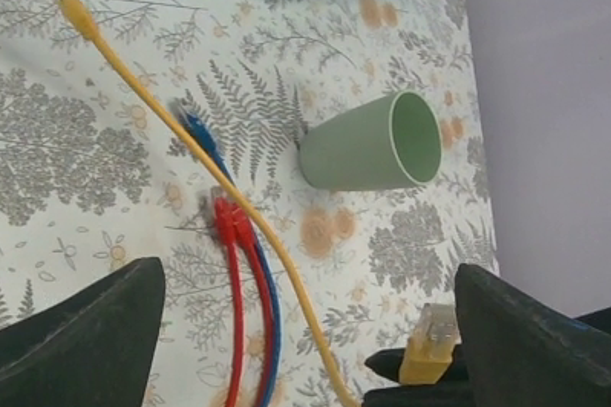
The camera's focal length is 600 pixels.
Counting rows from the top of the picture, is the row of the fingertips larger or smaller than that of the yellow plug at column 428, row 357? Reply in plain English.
The row number is smaller for the fingertips.

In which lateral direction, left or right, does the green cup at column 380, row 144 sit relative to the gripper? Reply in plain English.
From what I can see, right.

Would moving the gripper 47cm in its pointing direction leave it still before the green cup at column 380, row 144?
no

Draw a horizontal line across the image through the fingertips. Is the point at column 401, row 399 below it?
Yes.

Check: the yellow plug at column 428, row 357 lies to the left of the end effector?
no

